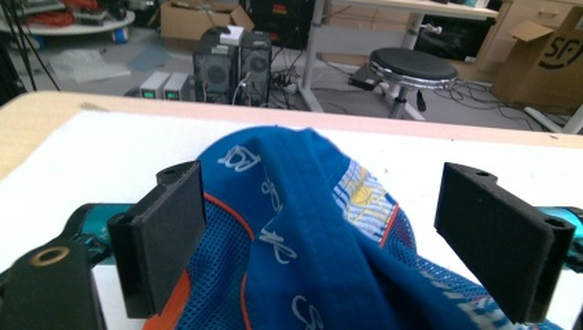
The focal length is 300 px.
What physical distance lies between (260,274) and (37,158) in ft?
0.743

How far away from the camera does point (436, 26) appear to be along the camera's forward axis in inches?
90.16

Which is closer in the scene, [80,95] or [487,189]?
[487,189]

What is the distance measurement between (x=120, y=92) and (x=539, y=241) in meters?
1.910

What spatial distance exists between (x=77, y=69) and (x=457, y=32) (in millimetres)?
2691

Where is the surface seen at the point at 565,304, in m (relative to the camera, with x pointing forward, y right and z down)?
(0.182, 0.167, 0.085)

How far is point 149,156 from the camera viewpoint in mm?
247

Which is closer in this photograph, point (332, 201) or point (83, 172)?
point (332, 201)

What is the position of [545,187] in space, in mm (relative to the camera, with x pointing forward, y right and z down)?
(283, 242, 22)

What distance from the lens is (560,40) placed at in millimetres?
1853

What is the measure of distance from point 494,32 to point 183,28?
2333 millimetres

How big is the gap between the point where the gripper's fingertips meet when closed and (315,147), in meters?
0.025

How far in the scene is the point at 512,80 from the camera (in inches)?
83.69

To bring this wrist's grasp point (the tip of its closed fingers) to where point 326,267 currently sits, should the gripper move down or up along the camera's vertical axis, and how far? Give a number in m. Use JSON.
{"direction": "down", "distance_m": 0.024}

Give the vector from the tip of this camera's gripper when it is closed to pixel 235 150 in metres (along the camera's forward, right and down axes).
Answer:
(0.028, -0.036, -0.014)

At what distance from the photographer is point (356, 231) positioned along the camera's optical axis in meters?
0.095

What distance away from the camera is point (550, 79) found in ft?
6.530

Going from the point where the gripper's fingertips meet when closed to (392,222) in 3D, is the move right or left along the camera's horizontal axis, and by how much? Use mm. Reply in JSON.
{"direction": "right", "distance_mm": 42}

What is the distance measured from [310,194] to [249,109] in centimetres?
28.3

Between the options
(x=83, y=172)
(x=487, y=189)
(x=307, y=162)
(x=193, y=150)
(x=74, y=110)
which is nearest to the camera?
(x=487, y=189)

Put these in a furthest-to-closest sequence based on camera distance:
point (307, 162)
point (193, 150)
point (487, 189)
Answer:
point (193, 150) → point (307, 162) → point (487, 189)

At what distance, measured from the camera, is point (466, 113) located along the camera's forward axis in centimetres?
194.9

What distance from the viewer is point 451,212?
0.095 m

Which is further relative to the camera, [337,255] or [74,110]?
[74,110]

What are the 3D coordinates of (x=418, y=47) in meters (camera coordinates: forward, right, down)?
(2.404, 1.026, -0.951)

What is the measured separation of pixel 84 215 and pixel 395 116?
1.261 meters

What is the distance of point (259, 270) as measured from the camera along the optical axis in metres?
0.103
